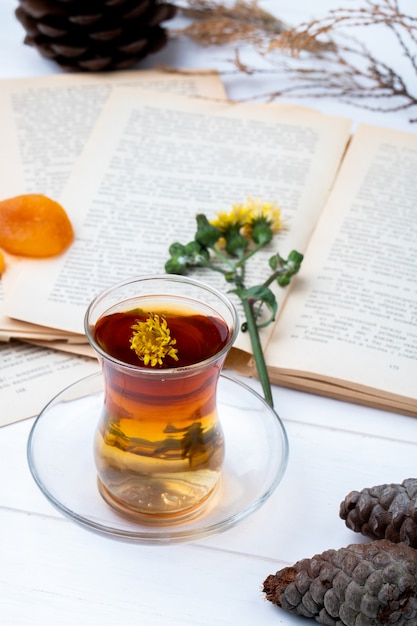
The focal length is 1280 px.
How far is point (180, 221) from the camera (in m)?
0.70
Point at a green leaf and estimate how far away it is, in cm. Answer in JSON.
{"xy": [260, 298], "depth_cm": 61.6}
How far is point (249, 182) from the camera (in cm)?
72.5
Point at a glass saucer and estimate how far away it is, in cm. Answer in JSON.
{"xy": [79, 472], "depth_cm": 53.4}
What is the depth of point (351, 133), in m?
0.77
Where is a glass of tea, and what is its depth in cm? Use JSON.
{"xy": [159, 395], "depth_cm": 49.7}
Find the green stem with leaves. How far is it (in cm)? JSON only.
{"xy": [257, 351], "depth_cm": 60.2}
